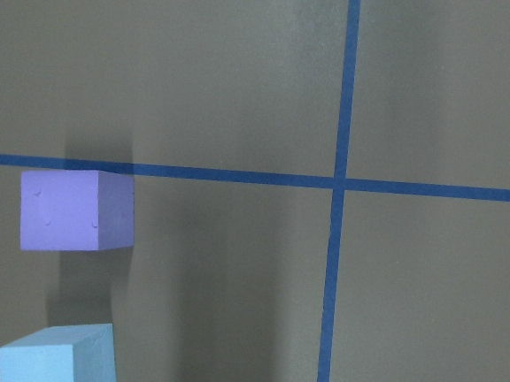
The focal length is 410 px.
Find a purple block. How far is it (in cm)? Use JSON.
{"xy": [76, 210], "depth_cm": 30.4}
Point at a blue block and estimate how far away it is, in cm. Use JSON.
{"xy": [57, 372], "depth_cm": 29.9}
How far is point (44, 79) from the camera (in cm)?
36.8
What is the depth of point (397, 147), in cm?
34.9
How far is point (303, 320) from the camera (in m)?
0.352
